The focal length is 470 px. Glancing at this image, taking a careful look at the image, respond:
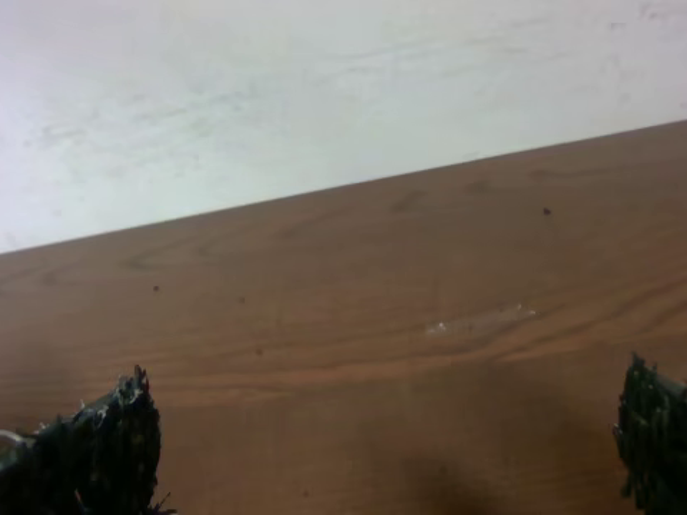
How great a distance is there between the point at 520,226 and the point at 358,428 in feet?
0.849

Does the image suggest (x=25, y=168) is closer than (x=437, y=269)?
No

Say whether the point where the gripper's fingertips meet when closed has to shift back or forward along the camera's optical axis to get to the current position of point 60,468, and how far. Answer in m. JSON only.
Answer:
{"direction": "back", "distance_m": 0.021}

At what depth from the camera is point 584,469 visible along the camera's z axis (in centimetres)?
23.4

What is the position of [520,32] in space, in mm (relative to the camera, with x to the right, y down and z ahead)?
(202, -257, 512)

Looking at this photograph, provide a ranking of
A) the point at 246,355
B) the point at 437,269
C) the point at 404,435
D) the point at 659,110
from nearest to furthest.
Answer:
the point at 404,435 → the point at 246,355 → the point at 437,269 → the point at 659,110

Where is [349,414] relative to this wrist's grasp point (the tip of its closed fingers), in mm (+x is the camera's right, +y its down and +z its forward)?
(-2, 69, 211)

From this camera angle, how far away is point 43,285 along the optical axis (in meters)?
0.589

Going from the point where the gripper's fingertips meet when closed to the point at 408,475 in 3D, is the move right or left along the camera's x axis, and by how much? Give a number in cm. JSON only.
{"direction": "right", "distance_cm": 3.0}

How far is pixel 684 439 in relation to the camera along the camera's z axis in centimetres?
6.9

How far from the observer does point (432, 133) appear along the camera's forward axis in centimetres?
57.6

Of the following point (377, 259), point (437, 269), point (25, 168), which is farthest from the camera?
point (25, 168)

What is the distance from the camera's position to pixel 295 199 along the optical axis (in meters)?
0.622

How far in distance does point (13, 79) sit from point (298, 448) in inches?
21.68

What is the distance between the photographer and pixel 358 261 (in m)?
0.459

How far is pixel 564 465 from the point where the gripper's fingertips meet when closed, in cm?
19.8

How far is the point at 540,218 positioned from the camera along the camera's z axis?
1.458 ft

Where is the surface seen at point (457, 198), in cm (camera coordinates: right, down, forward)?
(13.0, -6.7, 51.9)

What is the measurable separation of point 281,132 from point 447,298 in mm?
320

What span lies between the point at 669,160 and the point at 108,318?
0.616m

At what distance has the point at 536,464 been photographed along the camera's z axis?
0.244 meters

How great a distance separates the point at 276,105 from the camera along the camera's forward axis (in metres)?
0.564

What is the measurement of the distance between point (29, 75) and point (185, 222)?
9.35 inches

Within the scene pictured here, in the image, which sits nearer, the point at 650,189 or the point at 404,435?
the point at 404,435

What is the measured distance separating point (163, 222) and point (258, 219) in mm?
154

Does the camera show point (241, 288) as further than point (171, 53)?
No

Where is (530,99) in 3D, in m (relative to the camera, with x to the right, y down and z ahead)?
(0.229, -0.194, 0.550)
